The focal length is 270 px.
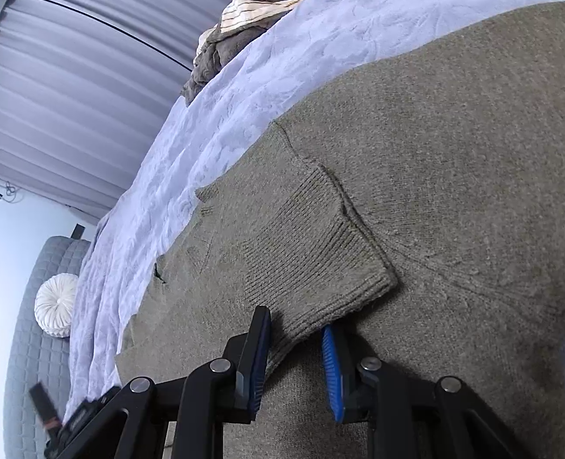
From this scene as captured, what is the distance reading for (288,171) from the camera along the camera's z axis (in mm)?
157

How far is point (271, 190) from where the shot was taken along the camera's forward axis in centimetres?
16.5

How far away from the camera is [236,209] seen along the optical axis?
0.193 metres

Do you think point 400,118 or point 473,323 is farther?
point 400,118

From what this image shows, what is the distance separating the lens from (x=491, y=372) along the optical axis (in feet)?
0.161

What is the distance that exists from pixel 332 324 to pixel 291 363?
3.1cm

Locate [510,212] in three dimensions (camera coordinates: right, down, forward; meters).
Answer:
(0.070, -0.007, 0.060)

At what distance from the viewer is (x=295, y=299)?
115mm

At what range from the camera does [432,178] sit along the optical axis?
0.087 meters

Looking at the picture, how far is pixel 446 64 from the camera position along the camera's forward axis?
0.306ft

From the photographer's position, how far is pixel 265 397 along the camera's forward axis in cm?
11.1

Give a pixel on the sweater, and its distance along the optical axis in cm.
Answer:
(495, 145), 6.8 cm

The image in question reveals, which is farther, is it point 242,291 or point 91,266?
point 91,266

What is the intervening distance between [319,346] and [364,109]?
0.117 meters

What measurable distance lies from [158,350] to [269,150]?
216 millimetres

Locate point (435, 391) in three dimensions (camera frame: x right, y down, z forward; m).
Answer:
(0.044, 0.046, 0.057)

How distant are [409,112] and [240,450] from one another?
18.5 centimetres

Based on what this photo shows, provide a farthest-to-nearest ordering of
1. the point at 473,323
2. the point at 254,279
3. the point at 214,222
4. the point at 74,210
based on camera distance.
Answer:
the point at 74,210, the point at 214,222, the point at 254,279, the point at 473,323
